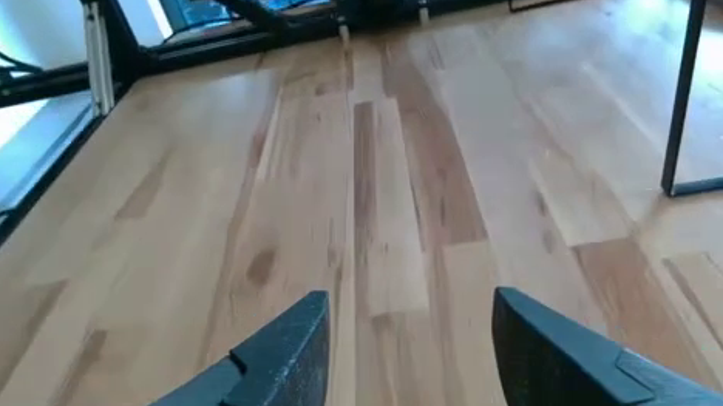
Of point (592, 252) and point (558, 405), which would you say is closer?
point (558, 405)

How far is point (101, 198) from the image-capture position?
46.8 centimetres

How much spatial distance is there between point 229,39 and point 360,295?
0.560 metres

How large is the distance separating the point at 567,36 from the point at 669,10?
11.6 cm

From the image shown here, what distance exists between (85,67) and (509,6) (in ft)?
1.985

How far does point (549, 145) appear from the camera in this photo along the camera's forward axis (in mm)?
392

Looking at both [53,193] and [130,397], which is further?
[53,193]

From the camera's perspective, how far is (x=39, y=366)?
31.2 cm

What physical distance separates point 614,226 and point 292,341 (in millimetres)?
286

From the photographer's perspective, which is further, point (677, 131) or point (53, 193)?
point (53, 193)

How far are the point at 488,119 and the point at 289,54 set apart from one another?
13.33 inches

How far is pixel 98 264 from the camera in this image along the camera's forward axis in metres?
0.386

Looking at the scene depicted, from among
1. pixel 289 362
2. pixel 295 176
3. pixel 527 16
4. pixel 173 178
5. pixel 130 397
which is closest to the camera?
pixel 289 362

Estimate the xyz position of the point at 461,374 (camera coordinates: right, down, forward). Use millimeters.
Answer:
(50, 87, 250)

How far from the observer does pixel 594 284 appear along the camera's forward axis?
0.277 metres

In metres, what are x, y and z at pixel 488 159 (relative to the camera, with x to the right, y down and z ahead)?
(0.099, -0.033, 0.393)

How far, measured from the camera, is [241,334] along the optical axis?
30.0cm

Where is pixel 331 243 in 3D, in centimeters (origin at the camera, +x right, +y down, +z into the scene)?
(-2.1, 2.8, 35.1)

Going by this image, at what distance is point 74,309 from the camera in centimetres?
35.0

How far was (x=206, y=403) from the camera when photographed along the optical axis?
5.9cm

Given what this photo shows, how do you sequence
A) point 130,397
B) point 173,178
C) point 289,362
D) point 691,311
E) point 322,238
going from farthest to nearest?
point 173,178 → point 322,238 → point 130,397 → point 691,311 → point 289,362

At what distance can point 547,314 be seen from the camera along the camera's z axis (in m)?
0.090

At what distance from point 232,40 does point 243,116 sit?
21.5 cm
